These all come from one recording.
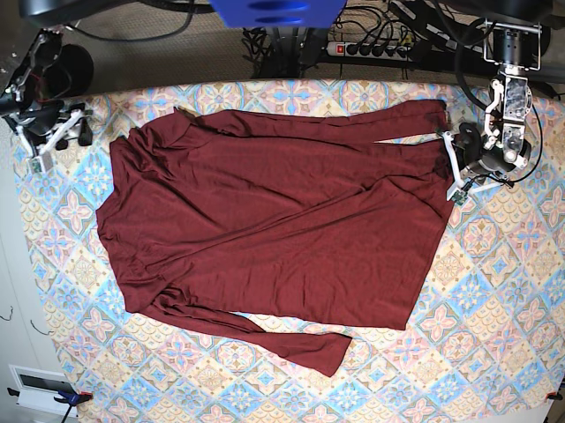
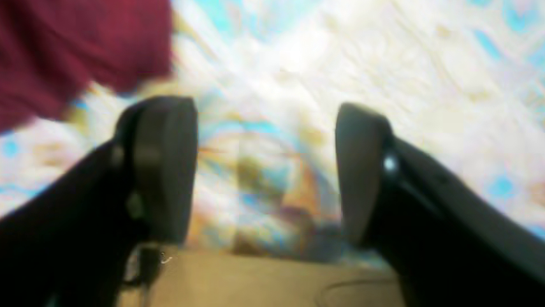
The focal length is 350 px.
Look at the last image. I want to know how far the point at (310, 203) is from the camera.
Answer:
17.8 cm
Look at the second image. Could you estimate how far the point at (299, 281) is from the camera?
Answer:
18.7 cm
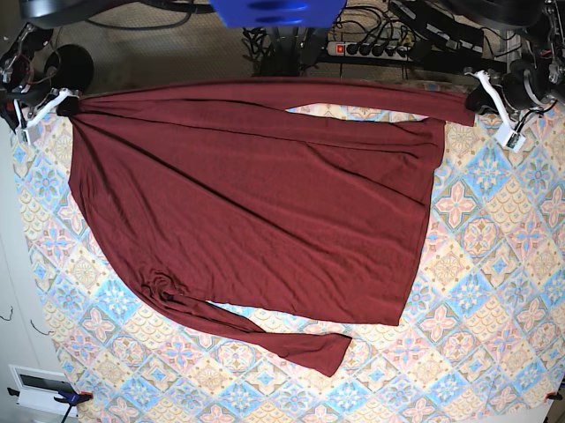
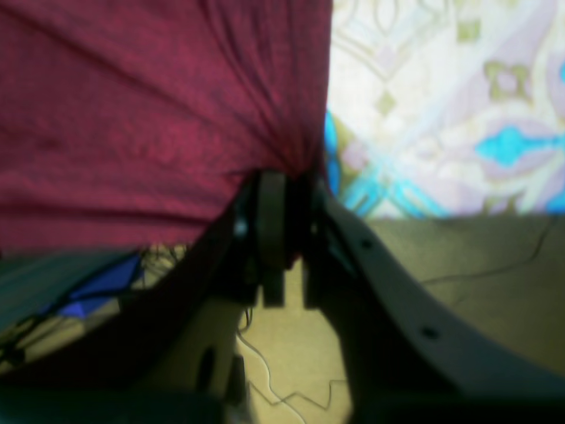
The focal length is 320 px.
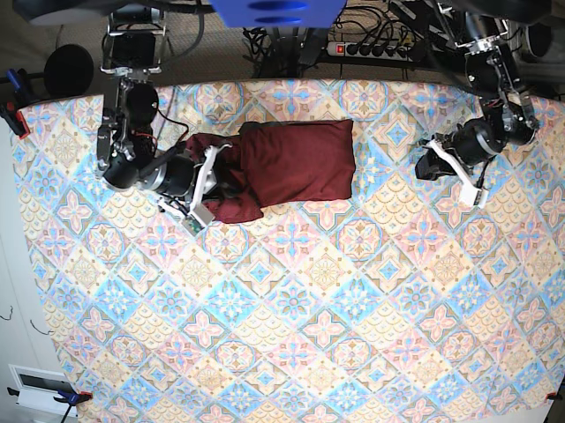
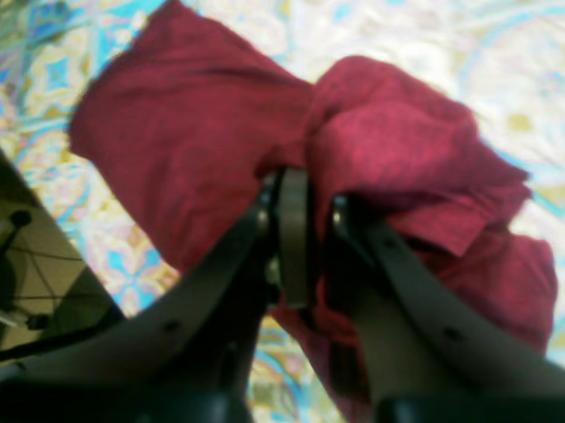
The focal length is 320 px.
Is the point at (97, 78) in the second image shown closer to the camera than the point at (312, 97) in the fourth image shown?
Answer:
no
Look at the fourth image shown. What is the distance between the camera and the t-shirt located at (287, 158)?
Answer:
12.4 cm
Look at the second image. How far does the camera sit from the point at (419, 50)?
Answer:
16.1 cm
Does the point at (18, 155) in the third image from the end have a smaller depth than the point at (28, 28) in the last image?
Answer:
yes
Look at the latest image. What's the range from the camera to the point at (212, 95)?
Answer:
21.7 cm
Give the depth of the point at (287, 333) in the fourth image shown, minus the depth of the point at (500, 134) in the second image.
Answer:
87.9 cm
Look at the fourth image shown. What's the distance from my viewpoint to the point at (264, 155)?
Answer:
12.8 cm
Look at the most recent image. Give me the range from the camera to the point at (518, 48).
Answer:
16.7 cm
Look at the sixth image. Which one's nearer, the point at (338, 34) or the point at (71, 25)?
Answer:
the point at (338, 34)
